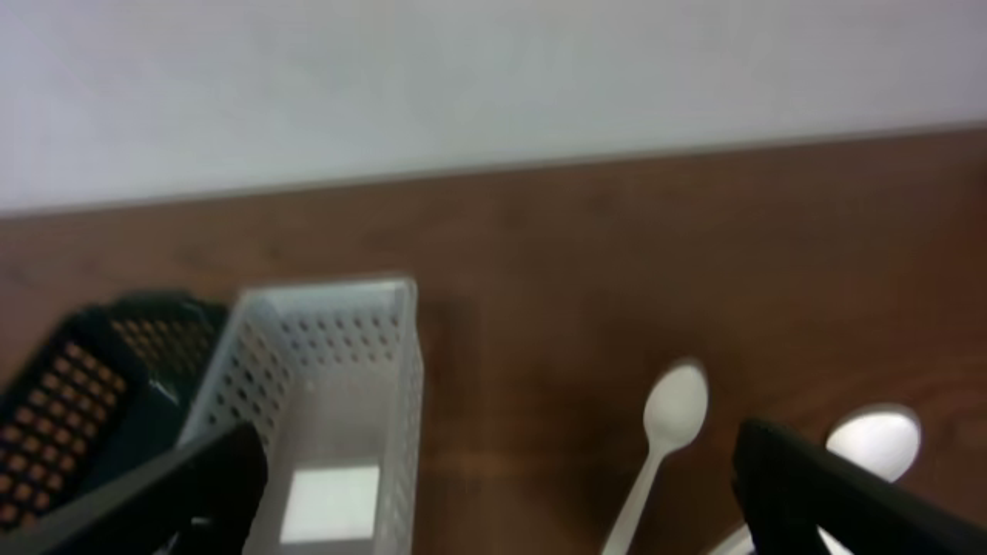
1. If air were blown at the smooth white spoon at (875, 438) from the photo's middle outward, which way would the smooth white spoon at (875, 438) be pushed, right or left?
right
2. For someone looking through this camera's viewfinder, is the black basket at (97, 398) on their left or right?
left
